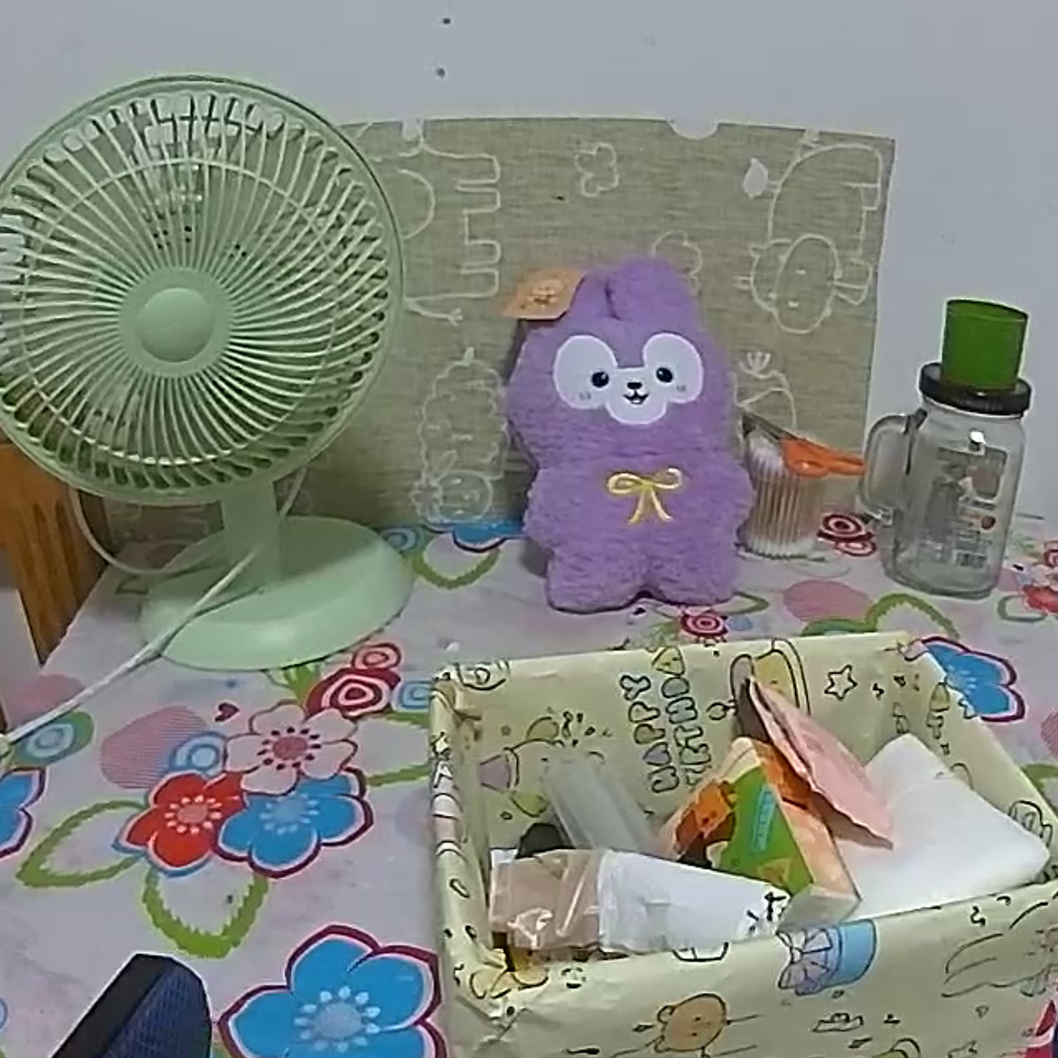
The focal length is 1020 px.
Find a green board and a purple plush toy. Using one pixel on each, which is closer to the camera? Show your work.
Green board: at (780, 247), depth: about 64.8 cm
Purple plush toy: at (634, 437), depth: about 58.9 cm
Comparison: 58.9 < 64.8
Closer: purple plush toy
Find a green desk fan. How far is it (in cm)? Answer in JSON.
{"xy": [192, 346], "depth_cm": 41.2}
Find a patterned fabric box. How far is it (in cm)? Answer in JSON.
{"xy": [780, 1042], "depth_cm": 28.5}
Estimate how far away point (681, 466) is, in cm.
59.6
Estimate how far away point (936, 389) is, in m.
0.589
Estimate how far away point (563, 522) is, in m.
0.596
